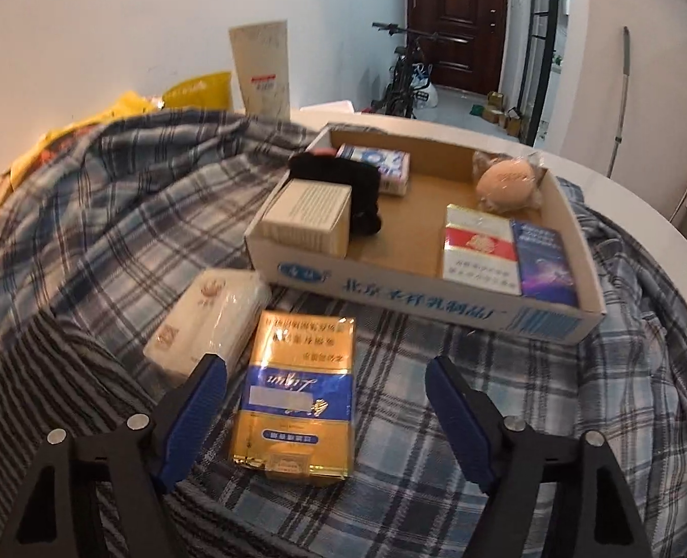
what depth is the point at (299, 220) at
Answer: The point at (299, 220) sits about 173 millimeters away.
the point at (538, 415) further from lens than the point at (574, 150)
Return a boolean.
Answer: False
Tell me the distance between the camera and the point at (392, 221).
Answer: About 257 millimeters.
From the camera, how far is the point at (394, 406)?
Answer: Close to 159 millimeters.
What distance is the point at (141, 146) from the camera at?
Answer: It's about 272 millimeters away.
